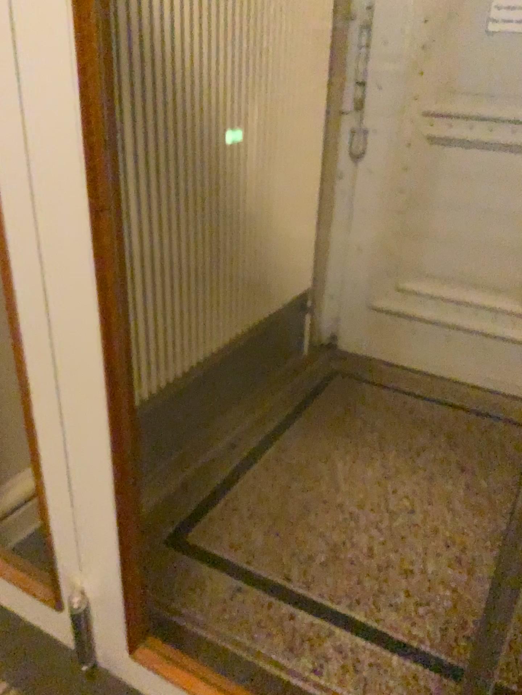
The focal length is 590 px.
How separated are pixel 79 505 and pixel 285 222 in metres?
1.82

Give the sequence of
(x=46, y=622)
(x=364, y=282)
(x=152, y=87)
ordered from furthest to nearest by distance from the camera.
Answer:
(x=364, y=282), (x=152, y=87), (x=46, y=622)

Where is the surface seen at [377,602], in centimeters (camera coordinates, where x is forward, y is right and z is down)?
(174, 35, 77)

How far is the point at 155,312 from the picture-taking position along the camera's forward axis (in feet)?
6.06

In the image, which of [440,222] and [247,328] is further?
[440,222]

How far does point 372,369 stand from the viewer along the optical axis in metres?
3.05

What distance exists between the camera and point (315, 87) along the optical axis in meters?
2.53

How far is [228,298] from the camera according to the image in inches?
90.7

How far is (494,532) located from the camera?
2039 mm

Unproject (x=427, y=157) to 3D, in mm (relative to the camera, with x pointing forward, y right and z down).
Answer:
(2754, 780, -854)

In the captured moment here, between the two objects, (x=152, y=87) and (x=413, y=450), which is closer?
(x=152, y=87)

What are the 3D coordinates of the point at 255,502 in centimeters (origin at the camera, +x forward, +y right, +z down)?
(211, -2, 58)

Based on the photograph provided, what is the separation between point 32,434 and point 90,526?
190mm

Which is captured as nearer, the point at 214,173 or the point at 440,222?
the point at 214,173

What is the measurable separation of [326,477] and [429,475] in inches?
16.1

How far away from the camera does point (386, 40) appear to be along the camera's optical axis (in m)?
2.64

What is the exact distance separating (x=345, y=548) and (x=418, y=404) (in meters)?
1.06

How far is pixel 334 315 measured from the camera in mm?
3197

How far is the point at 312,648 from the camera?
1.59 meters

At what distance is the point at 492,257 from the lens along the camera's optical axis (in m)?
2.76

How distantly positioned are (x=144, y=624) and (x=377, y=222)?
2155 mm

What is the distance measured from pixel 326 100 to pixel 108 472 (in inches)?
87.6

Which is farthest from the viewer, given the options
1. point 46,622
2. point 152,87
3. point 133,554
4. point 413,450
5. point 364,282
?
point 364,282
